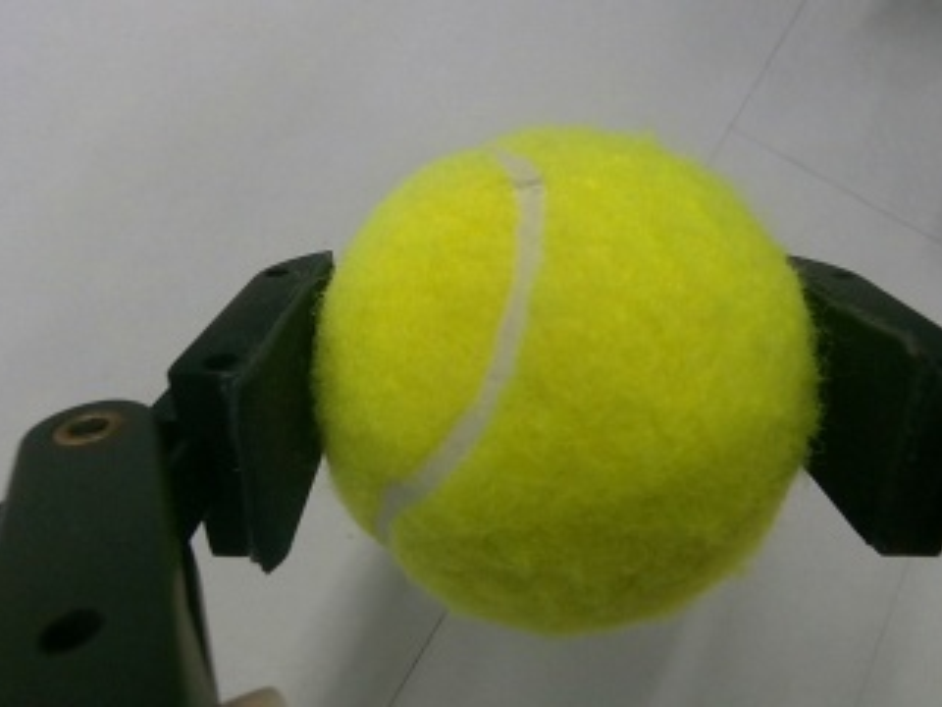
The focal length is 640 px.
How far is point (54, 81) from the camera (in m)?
0.183
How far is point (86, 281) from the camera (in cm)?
16.3
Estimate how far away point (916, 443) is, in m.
0.077
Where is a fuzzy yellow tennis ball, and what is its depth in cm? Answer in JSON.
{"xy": [566, 369], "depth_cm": 5.3}
